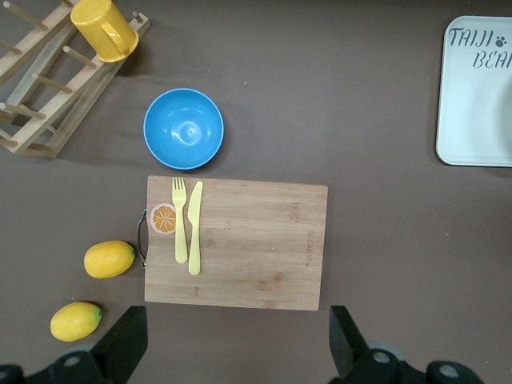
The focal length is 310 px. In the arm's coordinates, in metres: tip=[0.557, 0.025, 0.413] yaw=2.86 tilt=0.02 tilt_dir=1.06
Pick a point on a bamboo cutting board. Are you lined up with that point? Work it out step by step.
Bamboo cutting board: pixel (256, 249)
Where the gripper would land: (254, 205)
Error right in the image ≈ 0.003 m
Error up in the image ≈ -0.081 m
Image right, in the arm's axes = (cos(yaw), sin(yaw)) = (cos(2.86), sin(2.86)) = (-0.961, 0.278)
Image up, in the arm's axes = (-sin(yaw), cos(yaw)) = (-0.278, -0.961)
Move = error right × image right + error up × image up = 0.003 × (-0.961, 0.278) + (-0.081) × (-0.278, -0.961) = (0.020, 0.079) m
Goal = tip + move = (0.557, 0.025) + (0.020, 0.079) = (0.577, 0.104) m
Length of the move = √(0.020² + 0.079²) = 0.081 m
Lined up (within 0.02 m)? 0.081 ≥ 0.02, so no
